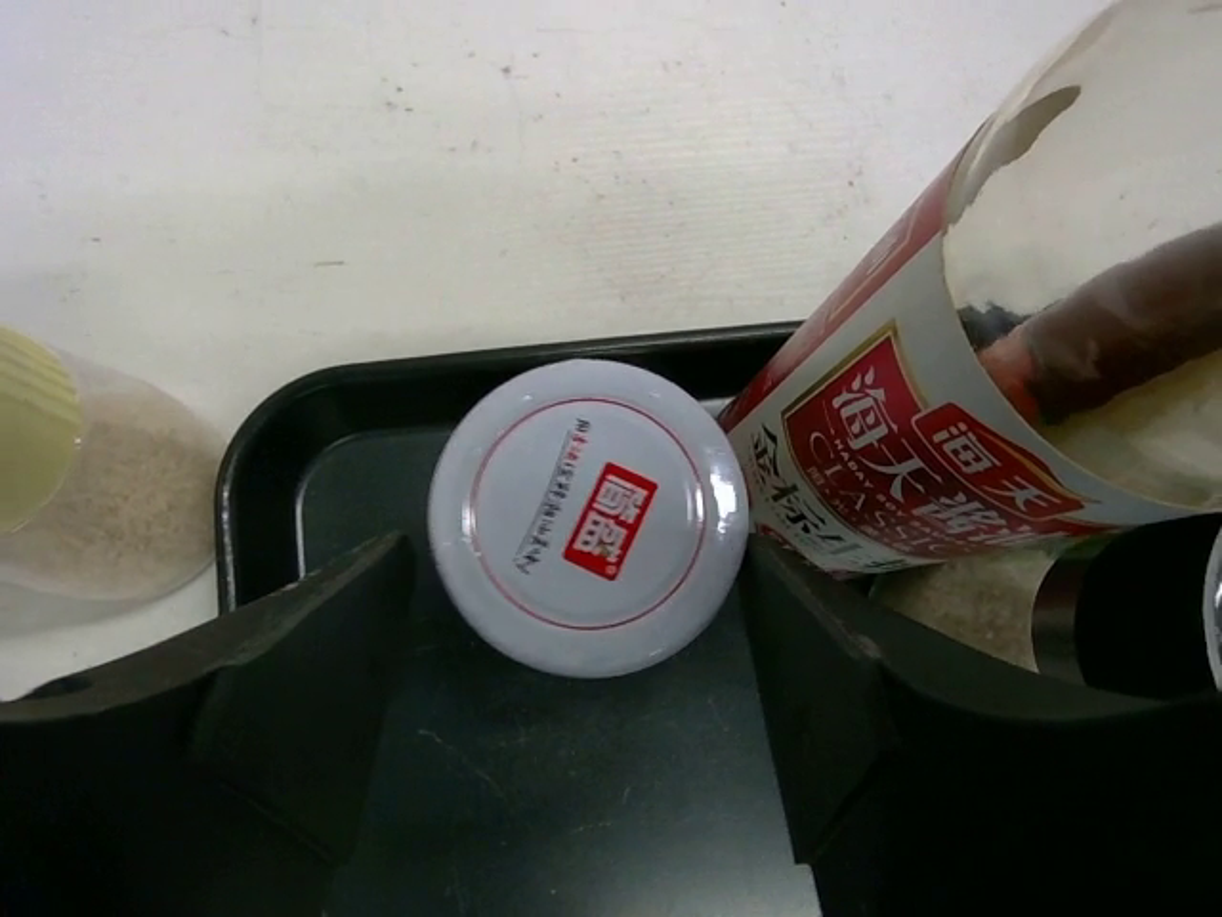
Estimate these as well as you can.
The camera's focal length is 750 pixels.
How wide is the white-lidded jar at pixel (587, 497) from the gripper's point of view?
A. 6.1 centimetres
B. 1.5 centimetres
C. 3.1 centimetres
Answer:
A
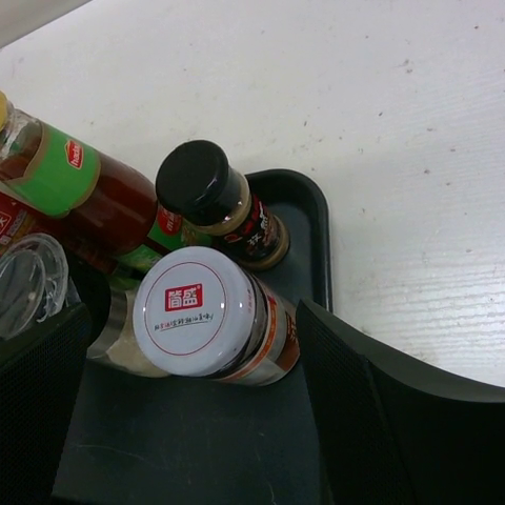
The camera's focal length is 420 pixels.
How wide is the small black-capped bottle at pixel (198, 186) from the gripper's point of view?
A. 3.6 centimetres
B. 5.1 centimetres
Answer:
A
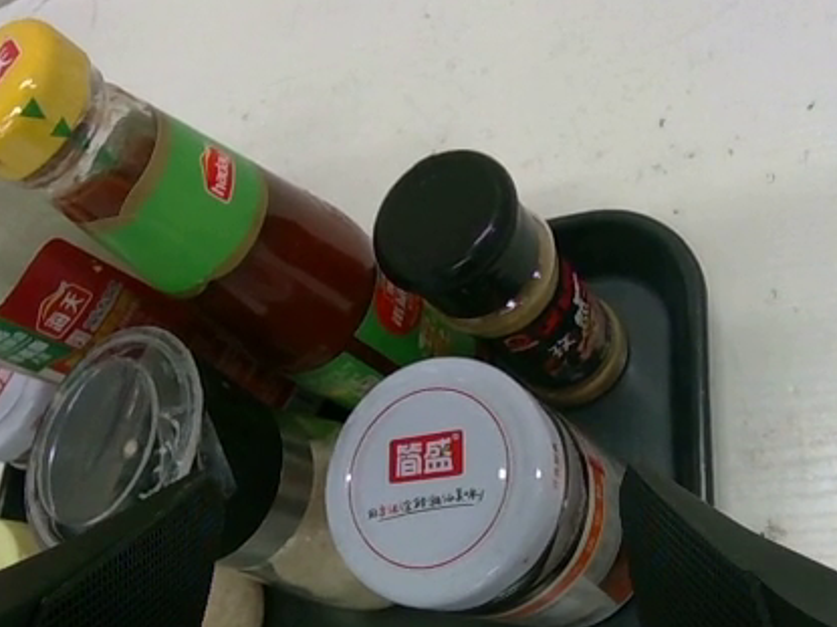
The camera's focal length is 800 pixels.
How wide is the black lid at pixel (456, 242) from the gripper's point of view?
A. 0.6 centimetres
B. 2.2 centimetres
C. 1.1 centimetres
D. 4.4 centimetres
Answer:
D
